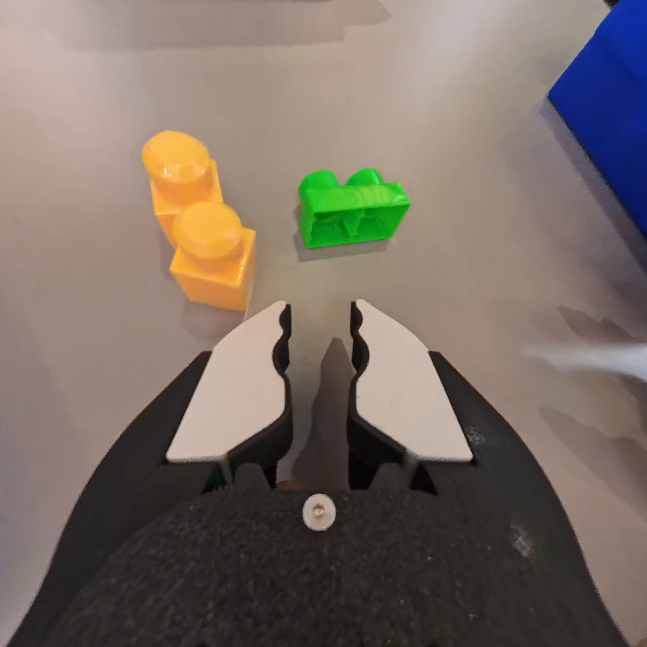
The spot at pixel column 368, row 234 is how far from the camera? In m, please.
About 0.189 m.

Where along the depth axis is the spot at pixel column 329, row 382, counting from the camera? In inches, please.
About 6.2 in.

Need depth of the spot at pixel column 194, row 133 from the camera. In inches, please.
About 7.4 in.

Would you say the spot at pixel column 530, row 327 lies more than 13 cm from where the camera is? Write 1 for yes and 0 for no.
1

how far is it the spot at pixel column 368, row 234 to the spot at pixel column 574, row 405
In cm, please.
About 18.6 cm.

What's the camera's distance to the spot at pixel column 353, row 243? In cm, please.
About 18.9 cm.

